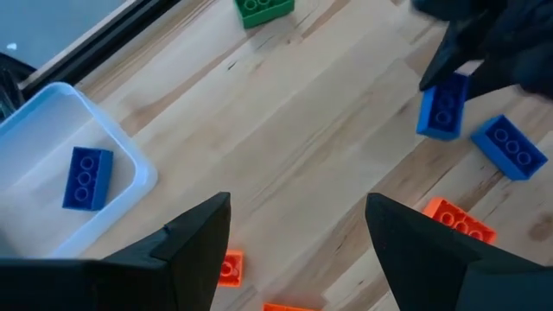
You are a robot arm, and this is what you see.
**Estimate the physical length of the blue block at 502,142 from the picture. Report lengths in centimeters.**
6.7 cm.

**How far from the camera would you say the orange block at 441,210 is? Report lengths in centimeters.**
Estimated at 28.2 cm.

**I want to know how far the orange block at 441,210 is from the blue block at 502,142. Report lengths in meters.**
I'd say 0.100 m.

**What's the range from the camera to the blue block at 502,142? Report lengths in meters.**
I'd estimate 0.291 m.

